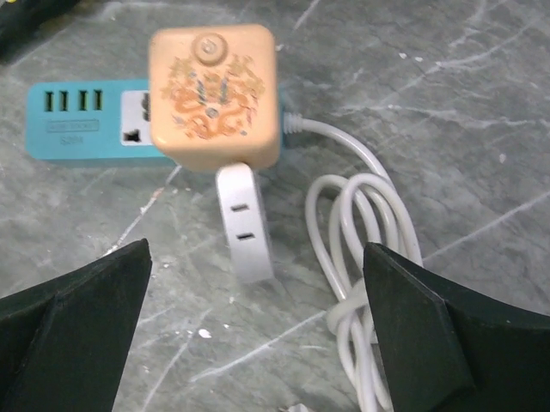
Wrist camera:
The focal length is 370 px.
[request] Side offset from my fingertips to the teal power strip? I need it in mm.
[reply] 106 mm to the left.
[request] How much left-right adjustment before the fingers are lined up with the beige cube plug? I need it in mm.
[reply] 20 mm to the left.
[request] Looking down the gripper's axis, how far ahead of the tips is the beige cube plug? I need it in mm.
[reply] Approx. 65 mm.
